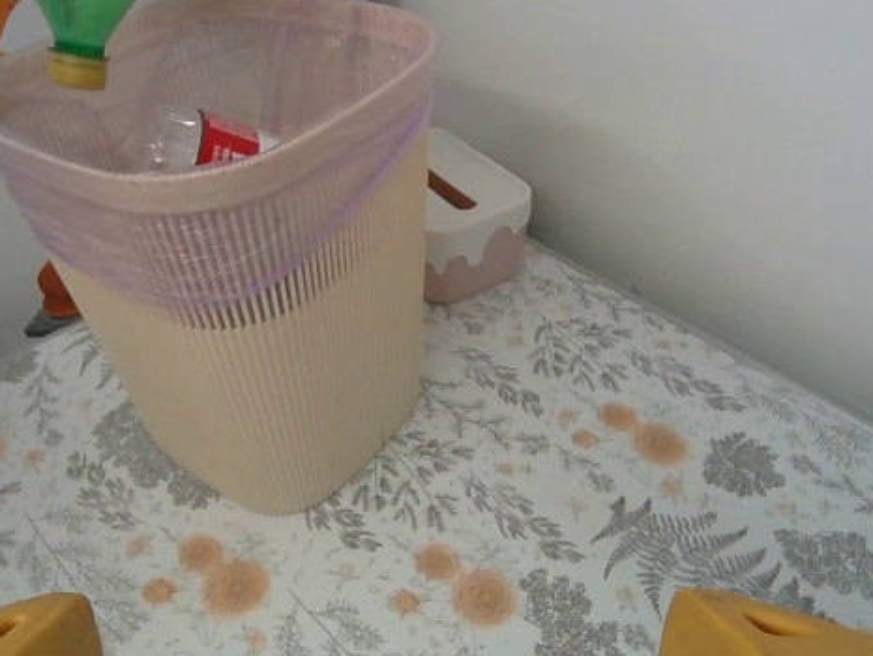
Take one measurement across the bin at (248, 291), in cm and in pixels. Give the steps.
Real span ≈ 36.7 cm
Edges: (155, 0), (402, 423)
Span in pixels = √((402 − 155)² + (423 − 0)²) = 490 px
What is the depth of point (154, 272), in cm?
39.5
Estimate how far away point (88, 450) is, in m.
0.63
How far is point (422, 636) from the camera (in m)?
0.48
